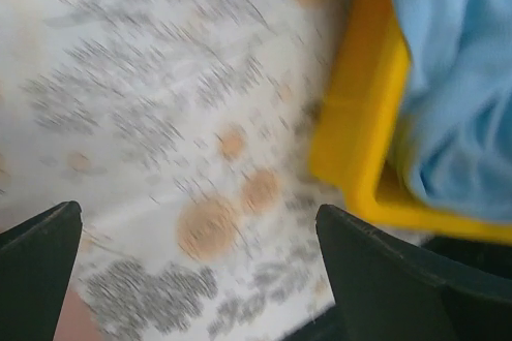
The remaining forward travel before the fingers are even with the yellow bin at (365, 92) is 10 centimeters.
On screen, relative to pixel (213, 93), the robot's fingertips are lower.
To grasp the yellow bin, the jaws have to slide right.
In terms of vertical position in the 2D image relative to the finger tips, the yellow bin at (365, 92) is further up.
